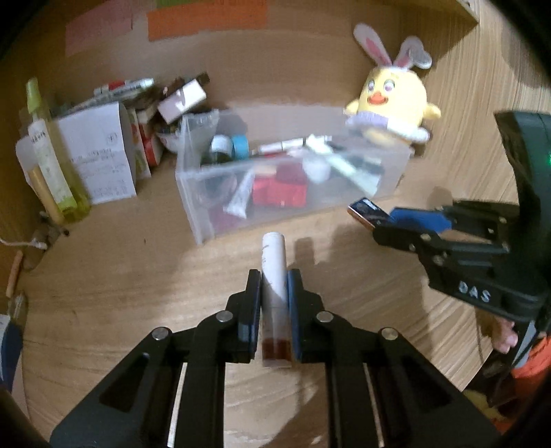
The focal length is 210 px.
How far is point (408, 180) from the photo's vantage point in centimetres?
29.9

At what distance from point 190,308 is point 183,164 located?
0.370 ft

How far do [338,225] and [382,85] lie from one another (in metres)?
0.30

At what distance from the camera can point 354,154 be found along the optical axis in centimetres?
18.3

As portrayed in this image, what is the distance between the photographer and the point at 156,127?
26.5 centimetres

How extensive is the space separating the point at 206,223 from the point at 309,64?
366mm

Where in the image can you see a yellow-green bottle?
[52,165]

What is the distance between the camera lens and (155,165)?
298 millimetres

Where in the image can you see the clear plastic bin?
(207, 221)

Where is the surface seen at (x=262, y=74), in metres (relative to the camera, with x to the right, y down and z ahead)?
(-0.023, -0.275, 0.323)

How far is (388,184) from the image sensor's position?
241 millimetres

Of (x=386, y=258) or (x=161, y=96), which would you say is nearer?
(x=386, y=258)

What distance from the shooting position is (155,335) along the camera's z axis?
6.3cm

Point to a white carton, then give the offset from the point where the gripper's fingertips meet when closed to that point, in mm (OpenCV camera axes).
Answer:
[100, 155], offset (-224, -121, 61)

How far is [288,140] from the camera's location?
321 millimetres

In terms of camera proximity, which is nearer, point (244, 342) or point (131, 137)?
point (244, 342)

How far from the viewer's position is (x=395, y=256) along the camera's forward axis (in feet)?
0.62

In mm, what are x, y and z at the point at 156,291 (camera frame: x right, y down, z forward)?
(-102, 58, 155)

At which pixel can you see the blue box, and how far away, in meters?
(365,210), 0.179 meters

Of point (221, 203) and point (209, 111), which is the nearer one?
point (221, 203)

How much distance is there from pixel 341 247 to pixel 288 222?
61 mm
